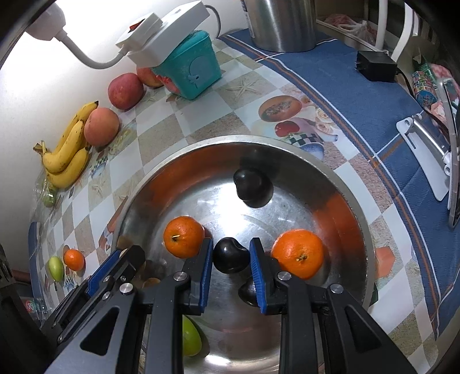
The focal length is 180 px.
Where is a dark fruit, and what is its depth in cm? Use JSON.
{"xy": [231, 255], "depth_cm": 11.4}
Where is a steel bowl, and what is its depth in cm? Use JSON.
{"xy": [356, 219], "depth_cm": 10.0}
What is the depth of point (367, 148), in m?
0.14
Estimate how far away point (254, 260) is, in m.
0.10
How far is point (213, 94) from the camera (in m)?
0.21
